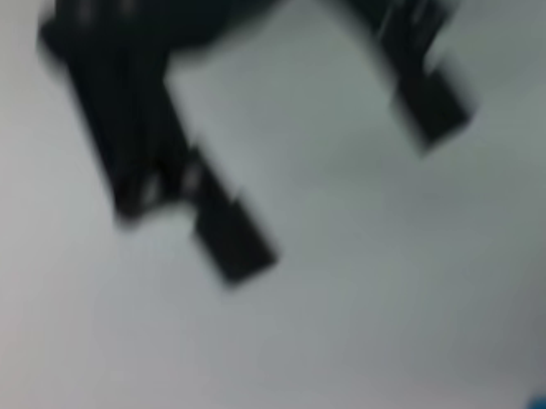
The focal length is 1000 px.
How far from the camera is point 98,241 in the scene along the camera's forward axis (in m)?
0.34

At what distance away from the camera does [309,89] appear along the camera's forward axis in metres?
0.35

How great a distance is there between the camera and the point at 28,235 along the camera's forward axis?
348 millimetres

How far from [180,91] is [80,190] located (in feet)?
0.16

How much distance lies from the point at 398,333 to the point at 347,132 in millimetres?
73

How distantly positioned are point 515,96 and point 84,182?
0.500ft

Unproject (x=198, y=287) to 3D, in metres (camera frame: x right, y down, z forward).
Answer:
(-0.024, 0.027, 0.332)

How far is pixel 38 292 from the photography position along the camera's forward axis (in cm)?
34.0

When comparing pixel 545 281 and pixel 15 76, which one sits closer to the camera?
pixel 545 281

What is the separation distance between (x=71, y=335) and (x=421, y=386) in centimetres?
11.3

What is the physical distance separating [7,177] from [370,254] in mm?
130

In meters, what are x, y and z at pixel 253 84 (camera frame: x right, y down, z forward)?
(-0.007, -0.043, 0.357)

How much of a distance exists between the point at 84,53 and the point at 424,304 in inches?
6.37

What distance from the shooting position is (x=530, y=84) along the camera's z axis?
13.43 inches

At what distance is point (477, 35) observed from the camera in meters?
0.35

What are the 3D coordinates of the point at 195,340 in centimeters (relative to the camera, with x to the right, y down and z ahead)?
(-2.5, 4.3, 32.6)

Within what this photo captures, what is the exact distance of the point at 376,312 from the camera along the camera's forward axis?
320mm

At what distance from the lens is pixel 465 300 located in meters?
0.32

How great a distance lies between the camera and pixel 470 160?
1.097 ft
